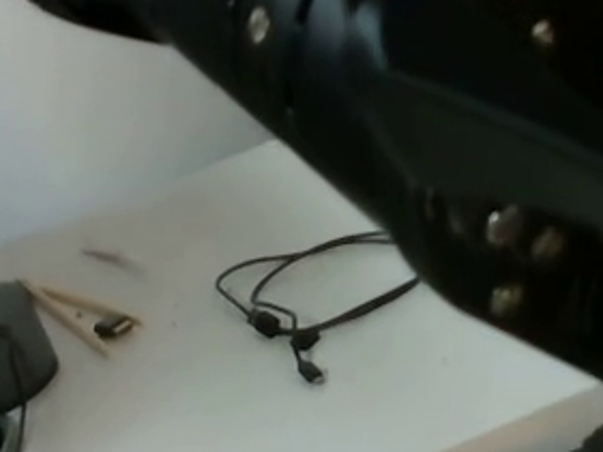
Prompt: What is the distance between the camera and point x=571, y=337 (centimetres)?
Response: 19.8

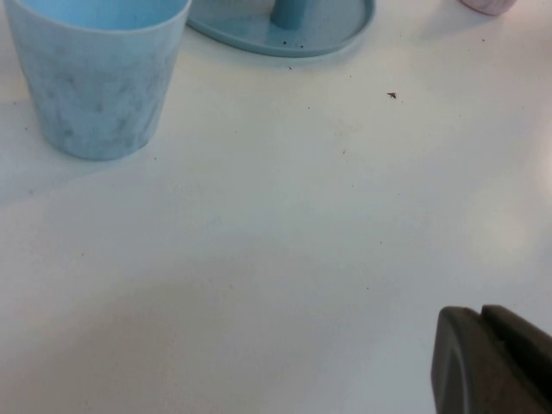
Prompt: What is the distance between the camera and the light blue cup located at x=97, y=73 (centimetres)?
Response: 23.3

